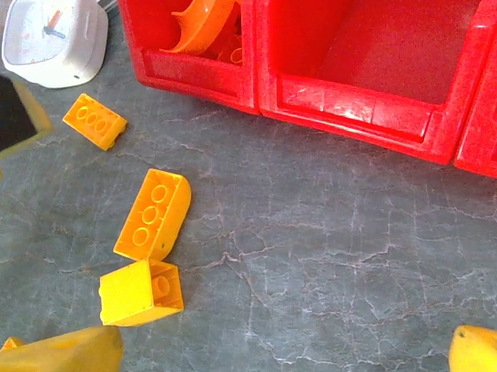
Looking down from my wrist, is the yellow brick at [140, 292] off to my left? Reply YES or NO. YES
Relative to the TCP, is the orange brick at [153, 213] off to the right? Reply YES or NO. NO
How far is the white timer at [55, 26] beyond where the jaws currently end, along the gripper axis? (Unit: mm) No need to be exact. 311 millimetres in the pointing direction.
how far do the fingers have to go forward to get to the orange brick at [153, 213]
(Unit: mm) No need to be exact. 155 millimetres.
Sideways, where's the white timer at [55, 26] compared to the fingertips? (Unit: mm) No need to be exact. 221 millimetres to the left, more or less.
how much to nudge the hand left or right for the arch at [206, 22]
(Unit: mm) No need to be exact. Estimate: 55 millimetres to the left.
Quick check: fingertips to the arch at [206, 22], along the approach axis, how far? (Unit: mm) No need to be exact. Estimated 203 millimetres.
Tell me the up/down offset of the white timer at [55, 26] relative to the end effector's line of sight in the wrist image. (Unit: mm) No need to be exact. About 83 millimetres up.
